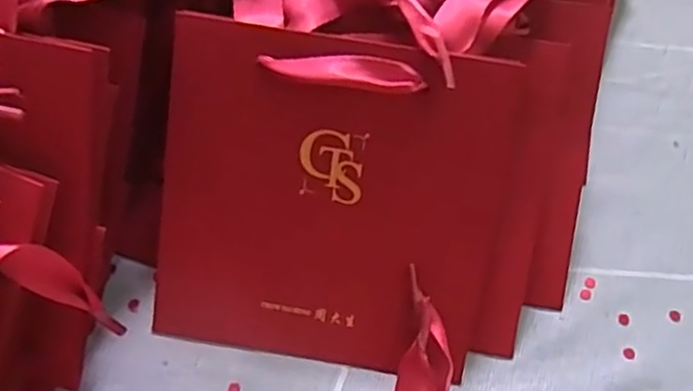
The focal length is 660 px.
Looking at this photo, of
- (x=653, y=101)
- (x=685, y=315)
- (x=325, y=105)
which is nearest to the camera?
(x=325, y=105)

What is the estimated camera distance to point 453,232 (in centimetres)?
27.4

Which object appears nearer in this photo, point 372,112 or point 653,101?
point 372,112

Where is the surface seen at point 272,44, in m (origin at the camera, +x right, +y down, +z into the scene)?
(-0.029, -0.059, 0.264)

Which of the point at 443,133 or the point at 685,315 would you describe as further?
the point at 685,315

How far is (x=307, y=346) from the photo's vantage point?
29.1 cm

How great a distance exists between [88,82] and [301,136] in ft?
0.27

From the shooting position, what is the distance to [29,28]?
0.25m

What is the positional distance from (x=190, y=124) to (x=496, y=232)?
0.13m

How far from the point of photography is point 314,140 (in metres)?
0.27

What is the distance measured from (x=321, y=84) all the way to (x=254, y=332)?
11.3 centimetres

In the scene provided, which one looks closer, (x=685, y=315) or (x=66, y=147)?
(x=66, y=147)

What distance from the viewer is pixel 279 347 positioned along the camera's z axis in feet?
0.96

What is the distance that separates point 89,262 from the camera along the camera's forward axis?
26.1 cm

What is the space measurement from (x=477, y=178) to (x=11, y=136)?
17.4 centimetres

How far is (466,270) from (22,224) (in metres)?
0.17

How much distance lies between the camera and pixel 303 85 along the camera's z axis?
26.2cm

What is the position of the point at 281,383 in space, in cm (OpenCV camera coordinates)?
(-2.8, 8.1, 28.6)

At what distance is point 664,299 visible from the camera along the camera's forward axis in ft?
1.01

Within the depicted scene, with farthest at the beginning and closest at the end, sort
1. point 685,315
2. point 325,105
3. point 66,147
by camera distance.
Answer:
point 685,315 → point 325,105 → point 66,147

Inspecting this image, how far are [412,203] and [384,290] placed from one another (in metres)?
0.04

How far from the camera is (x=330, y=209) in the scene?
10.87 inches

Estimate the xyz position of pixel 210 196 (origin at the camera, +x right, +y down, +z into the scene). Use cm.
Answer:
(-5.7, 0.1, 28.2)
